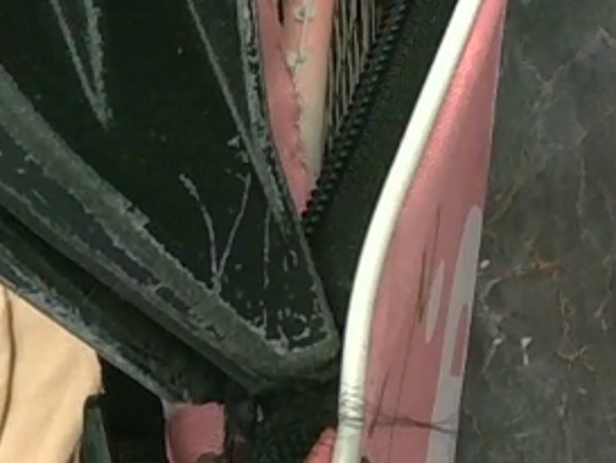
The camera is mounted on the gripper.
1. How far is the spot at [603, 170] from where the picture was taken? Tell me briefly.
Approximately 32.1 centimeters.
2. Quick one: the spot at [540, 344] nearer the lens than the spot at [30, 195]? (yes/no)
No
3. The spot at [603, 170] and the spot at [443, 181]: distance? Tell me briefly.
Somewhere around 20.6 centimeters.
